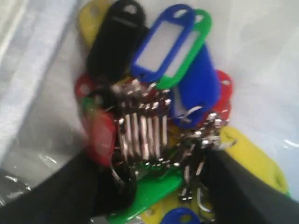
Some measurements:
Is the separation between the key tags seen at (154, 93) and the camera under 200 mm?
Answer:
Yes
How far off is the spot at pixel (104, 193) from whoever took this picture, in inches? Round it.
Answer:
4 in
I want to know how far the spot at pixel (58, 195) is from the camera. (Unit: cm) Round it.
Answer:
7 cm
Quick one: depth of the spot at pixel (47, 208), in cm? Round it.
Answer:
7 cm
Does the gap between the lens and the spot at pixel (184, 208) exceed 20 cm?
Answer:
No
